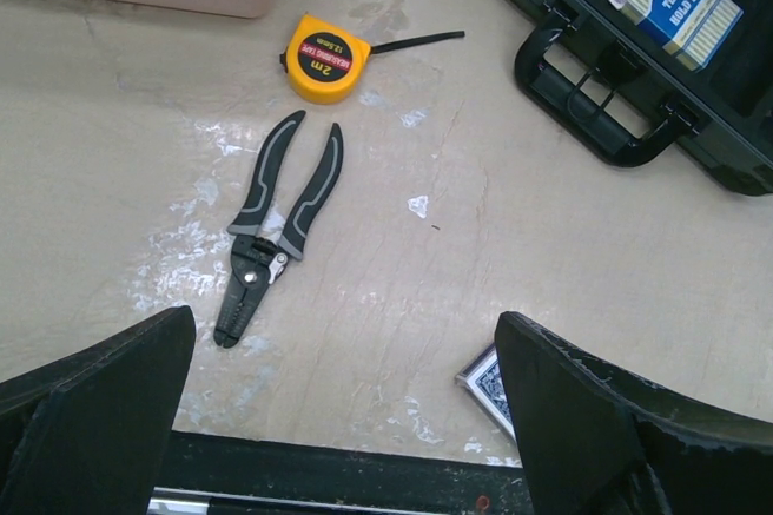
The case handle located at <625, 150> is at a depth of 40 centimeters.
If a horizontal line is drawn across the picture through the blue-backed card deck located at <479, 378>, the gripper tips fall above it.
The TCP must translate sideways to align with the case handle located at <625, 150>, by 21 centimeters right.
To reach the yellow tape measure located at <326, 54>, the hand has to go left.
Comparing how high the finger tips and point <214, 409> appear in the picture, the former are higher.
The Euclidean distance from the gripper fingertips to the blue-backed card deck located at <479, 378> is 23 centimeters.
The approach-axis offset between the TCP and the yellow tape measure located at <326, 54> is 27 centimeters.
